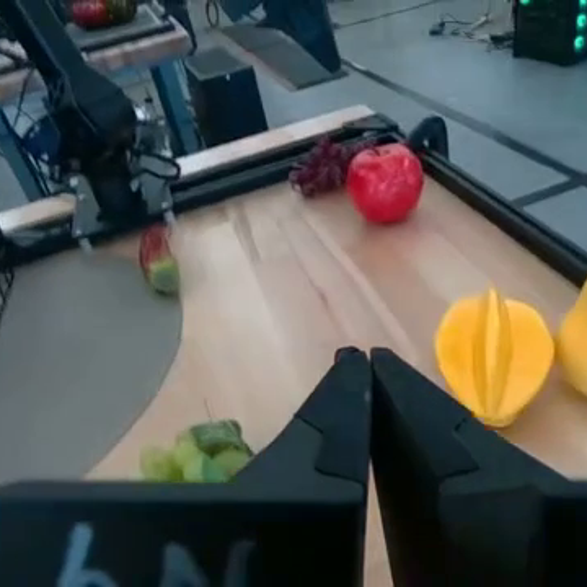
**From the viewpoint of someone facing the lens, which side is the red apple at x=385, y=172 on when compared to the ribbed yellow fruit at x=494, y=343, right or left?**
right

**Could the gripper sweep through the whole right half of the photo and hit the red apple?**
yes

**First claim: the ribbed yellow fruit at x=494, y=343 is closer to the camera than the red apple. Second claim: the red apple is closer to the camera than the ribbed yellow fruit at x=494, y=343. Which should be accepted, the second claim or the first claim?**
the first claim

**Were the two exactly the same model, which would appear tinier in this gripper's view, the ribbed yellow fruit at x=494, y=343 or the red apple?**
the red apple

